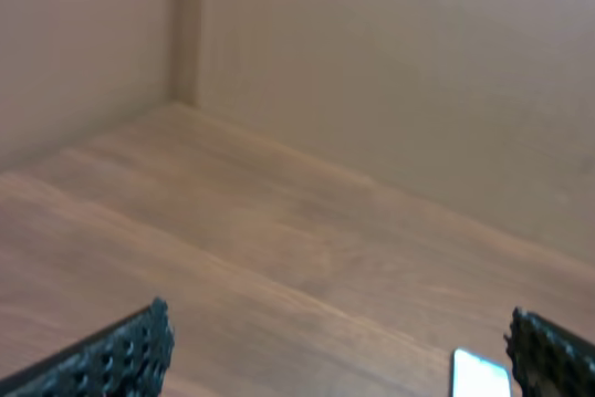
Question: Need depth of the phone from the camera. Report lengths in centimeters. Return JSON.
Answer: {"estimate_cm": 45.4}

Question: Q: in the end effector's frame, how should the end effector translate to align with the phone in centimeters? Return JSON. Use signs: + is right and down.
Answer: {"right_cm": 17.2, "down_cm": 33.1}

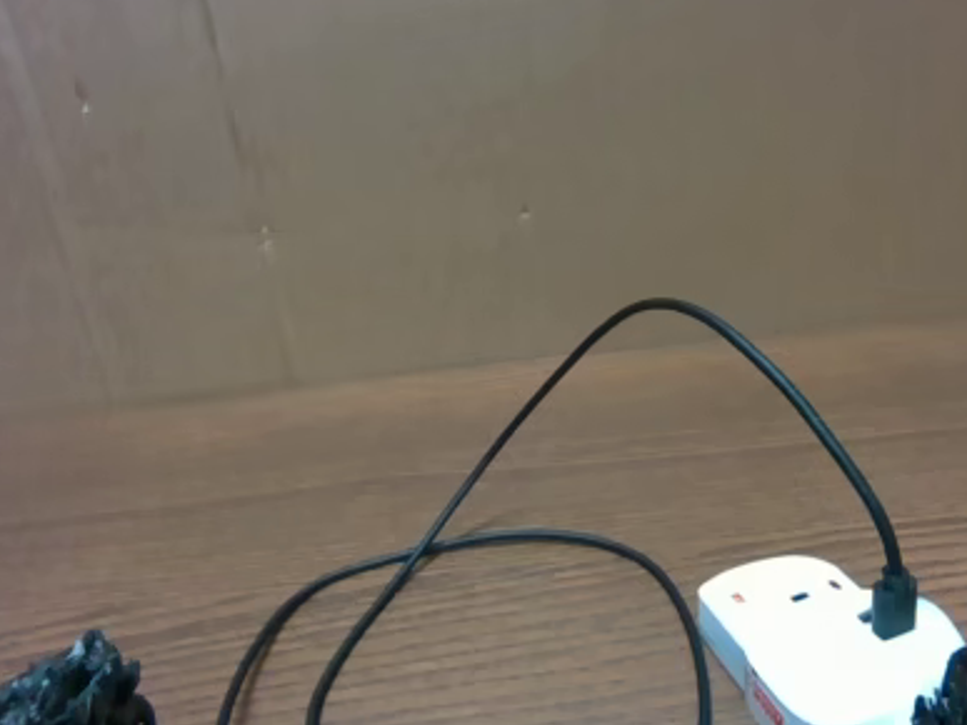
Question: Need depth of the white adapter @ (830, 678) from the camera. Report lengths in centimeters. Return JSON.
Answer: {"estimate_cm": 26.9}

